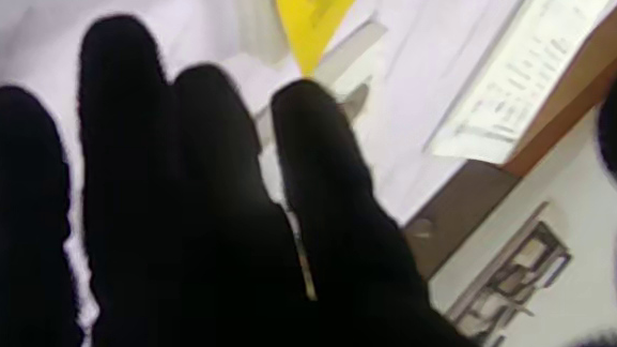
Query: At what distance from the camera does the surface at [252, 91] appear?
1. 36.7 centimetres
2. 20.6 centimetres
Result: 2.
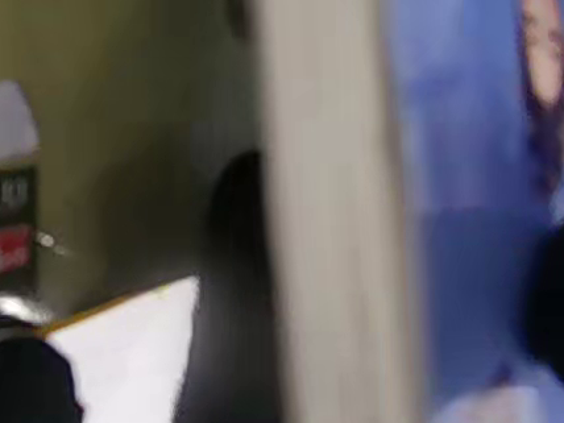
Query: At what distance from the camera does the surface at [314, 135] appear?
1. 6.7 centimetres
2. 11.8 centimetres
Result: 1.
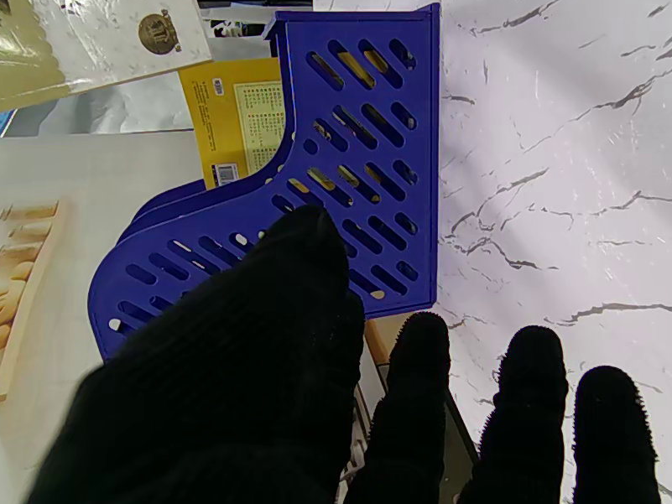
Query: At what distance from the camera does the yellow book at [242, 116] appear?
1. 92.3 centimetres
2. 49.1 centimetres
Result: 2.
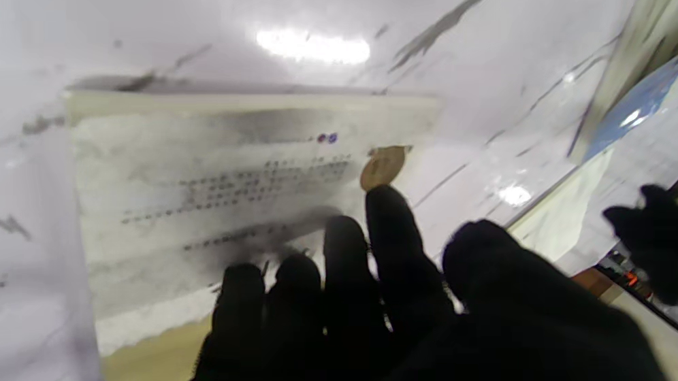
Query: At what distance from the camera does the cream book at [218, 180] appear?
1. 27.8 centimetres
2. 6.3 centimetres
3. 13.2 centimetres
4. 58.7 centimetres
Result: 3.
